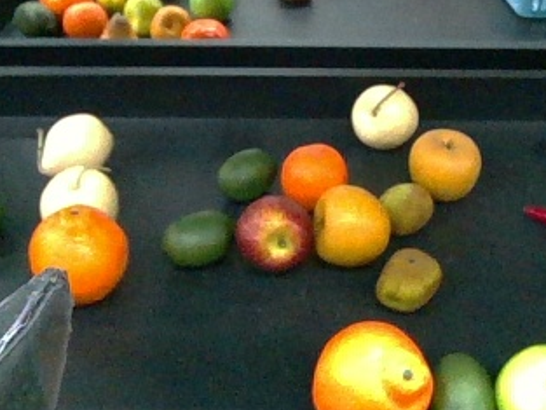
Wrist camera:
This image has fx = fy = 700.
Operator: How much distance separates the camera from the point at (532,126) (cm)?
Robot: The camera is 95.6 centimetres from the point at (532,126).
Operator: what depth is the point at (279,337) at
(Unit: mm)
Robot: Looks like 666 millimetres.
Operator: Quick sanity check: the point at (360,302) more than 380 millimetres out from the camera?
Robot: yep
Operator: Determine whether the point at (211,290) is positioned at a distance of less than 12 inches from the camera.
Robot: nope
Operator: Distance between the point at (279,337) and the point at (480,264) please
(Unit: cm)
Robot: Close to 23.2 centimetres.
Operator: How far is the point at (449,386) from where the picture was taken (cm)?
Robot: 56.2 centimetres or so.
